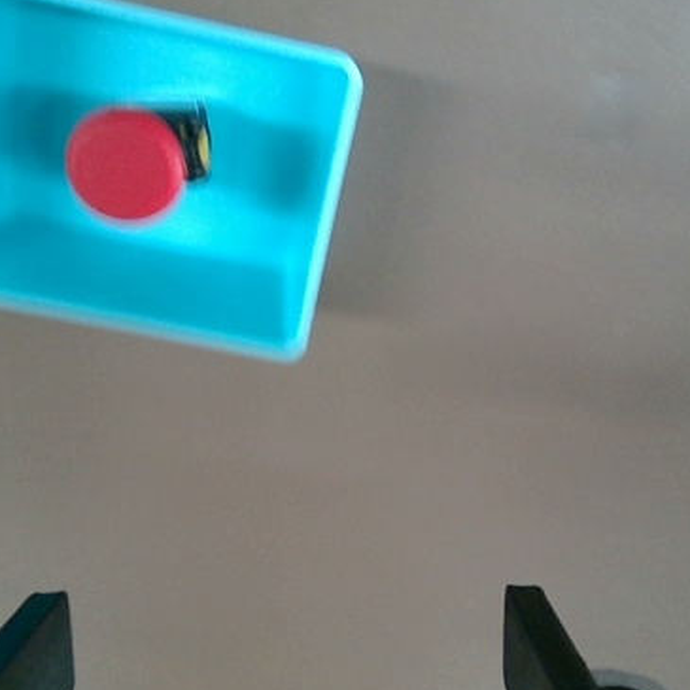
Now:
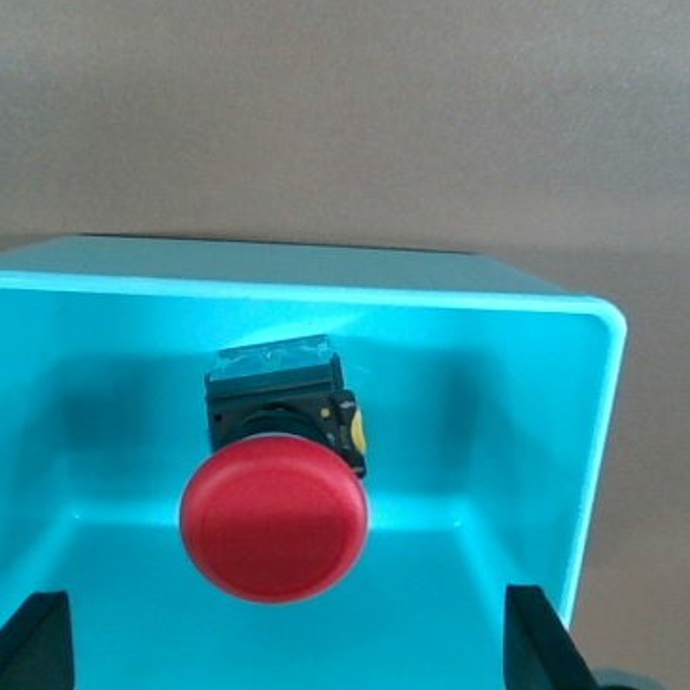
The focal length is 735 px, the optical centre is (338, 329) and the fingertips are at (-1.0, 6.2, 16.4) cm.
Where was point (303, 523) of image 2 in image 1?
[141, 171]
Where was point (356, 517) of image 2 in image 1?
[176, 177]
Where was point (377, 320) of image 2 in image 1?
[240, 96]
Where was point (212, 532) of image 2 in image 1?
[83, 164]
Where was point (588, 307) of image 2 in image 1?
[341, 61]
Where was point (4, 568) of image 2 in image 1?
out of view
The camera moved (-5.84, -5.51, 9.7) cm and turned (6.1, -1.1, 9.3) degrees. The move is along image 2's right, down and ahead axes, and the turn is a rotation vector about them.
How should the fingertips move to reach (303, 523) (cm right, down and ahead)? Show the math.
Same point in image 1: (141, 171)
Lens distortion: small
Without the rotation = (141, 171) rotated by (-6.1, 1.1, -9.3) degrees = (143, 283)
Disparity in y = 283 - 523 = -240 px
Pixels from centre = 283 - 329 = -46 px
Depth = (focal length * move down - pixels from centre * move ahead) / disparity = (735 * (-5.51) - (-46) * 9.7) / (-240) = (-4049.85 - (-446.2)) / (-240) = -3603.65 / (-240) = 15.0 cm
Right of the camera = (x - centre x) * depth / focal length = (303 - 338) * 15.0 / 735 = -0.7 cm
Down from the camera = (y - centre y) * depth / focal length = (523 - 329) * 15.0 / 735 = 4.0 cm
Offset = (right, down, depth) - fingertips = (-0.7, 4.0, 15.0) - (-1.0, 6.2, 16.4) = (0.3, -2.2, -1.4) cm
Between the fingers? no
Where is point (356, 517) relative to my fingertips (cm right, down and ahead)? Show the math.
Same point in image 1: (176, 177)
Lens distortion: small
Without the rotation = (176, 177) rotated by (-6.1, 1.1, -9.3) degrees = (177, 284)
Disparity in y = 284 - 517 = -233 px
Pixels from centre = 284 - 329 = -45 px
Depth = (focal length * move down - pixels from centre * move ahead) / disparity = (735 * (-5.51) - (-45) * 9.7) / (-233) = (-4049.85 - (-436.5)) / (-233) = -3613.35 / (-233) = 15.5 cm
Right of the camera = (x - centre x) * depth / focal length = (356 - 338) * 15.5 / 735 = 0.4 cm
Down from the camera = (y - centre y) * depth / focal length = (517 - 329) * 15.5 / 735 = 4.0 cm
Offset = (right, down, depth) - fingertips = (0.4, 4.0, 15.5) - (-1.0, 6.2, 16.4) = (1.4, -2.2, -0.9) cm
Between the fingers? no
